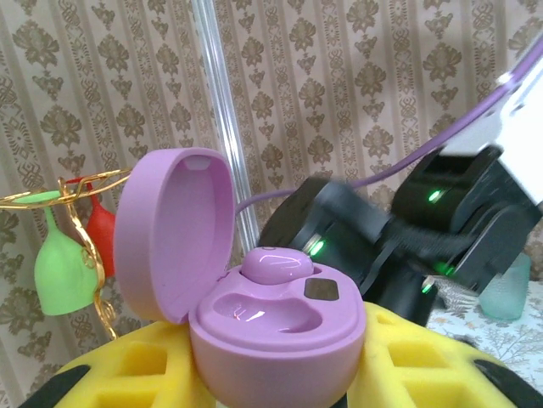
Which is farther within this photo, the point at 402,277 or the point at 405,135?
the point at 405,135

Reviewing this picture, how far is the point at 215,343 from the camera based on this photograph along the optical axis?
0.060 meters

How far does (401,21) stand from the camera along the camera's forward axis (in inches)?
26.06

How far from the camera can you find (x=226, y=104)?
901mm

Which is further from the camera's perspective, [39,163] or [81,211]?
[81,211]

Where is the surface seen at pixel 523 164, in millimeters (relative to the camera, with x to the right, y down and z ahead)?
(157, -25, 206)

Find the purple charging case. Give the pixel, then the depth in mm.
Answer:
(276,336), 60 mm

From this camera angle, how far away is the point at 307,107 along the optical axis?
31.75 inches

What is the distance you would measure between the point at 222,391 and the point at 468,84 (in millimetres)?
739

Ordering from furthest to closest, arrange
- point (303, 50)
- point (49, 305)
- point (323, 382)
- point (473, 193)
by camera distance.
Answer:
point (303, 50) > point (49, 305) > point (473, 193) > point (323, 382)

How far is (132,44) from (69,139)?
26.3cm

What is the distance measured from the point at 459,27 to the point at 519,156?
549 millimetres

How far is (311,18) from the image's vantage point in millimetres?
748

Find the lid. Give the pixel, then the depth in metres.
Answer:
[174, 229], 0.083 metres

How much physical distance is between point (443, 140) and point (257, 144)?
68.4 centimetres

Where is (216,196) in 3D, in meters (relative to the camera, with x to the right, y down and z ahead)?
(-0.018, -0.002, 0.103)

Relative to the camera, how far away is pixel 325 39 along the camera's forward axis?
746mm

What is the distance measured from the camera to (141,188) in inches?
2.41

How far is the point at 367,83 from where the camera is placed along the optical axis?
0.724 meters
